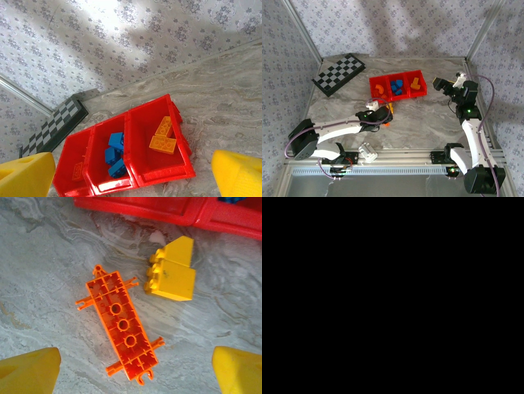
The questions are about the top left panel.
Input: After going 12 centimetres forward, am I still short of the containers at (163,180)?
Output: yes
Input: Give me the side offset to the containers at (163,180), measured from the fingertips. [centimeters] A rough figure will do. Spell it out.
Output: six centimetres right
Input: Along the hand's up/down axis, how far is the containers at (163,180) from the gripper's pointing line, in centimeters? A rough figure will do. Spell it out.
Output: twenty-one centimetres down
